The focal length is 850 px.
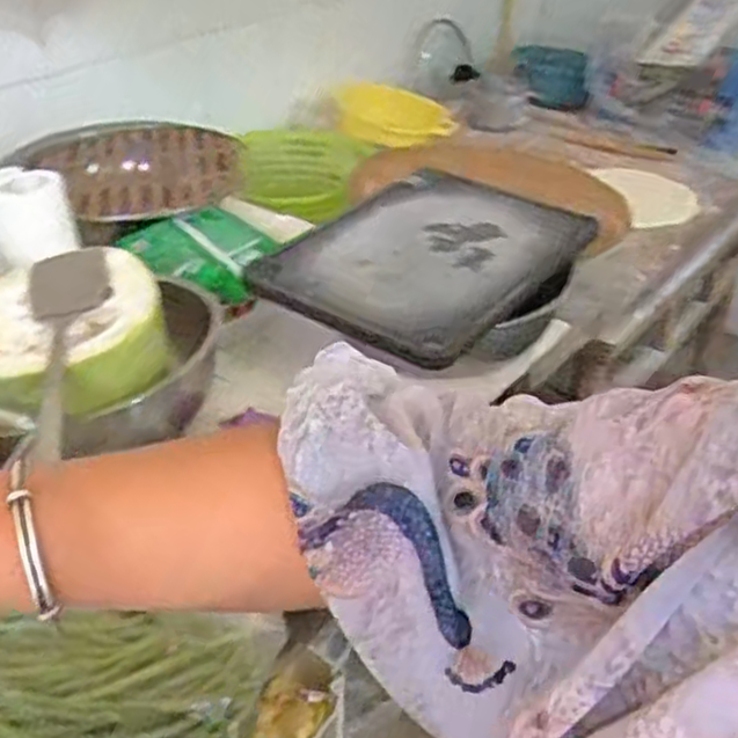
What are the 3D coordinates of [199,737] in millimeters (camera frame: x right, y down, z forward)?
(-119, 259, 598)

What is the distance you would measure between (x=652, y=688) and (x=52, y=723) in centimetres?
46.7

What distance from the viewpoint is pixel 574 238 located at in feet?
3.656

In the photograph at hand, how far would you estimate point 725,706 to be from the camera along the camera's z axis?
0.231 metres

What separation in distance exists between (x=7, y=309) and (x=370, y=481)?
0.612 meters

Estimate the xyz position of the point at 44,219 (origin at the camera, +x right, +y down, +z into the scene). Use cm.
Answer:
(-38.3, -17.7, 99.8)

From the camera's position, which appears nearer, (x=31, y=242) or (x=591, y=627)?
(x=591, y=627)

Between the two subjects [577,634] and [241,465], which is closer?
[577,634]

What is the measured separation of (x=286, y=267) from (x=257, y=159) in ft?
2.802

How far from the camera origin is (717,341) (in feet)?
7.265

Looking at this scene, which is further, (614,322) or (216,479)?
(614,322)

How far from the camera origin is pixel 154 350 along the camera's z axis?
0.794 metres

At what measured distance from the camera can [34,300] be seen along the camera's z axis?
831mm

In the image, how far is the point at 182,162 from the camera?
132.6 centimetres

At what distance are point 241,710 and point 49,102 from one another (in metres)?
1.607

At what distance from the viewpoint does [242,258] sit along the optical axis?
106.6 cm

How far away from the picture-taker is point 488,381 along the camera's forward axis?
3.359 ft

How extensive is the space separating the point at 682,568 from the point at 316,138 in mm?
1596

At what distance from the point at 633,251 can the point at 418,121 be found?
2.032 feet

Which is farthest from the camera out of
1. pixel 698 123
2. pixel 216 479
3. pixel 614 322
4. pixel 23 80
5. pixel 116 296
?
pixel 698 123

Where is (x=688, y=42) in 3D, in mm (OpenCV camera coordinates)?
(708, -723, 1869)

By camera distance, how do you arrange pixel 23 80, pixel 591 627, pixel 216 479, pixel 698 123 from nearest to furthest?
pixel 591 627 < pixel 216 479 < pixel 23 80 < pixel 698 123

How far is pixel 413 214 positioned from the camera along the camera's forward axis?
3.489 feet
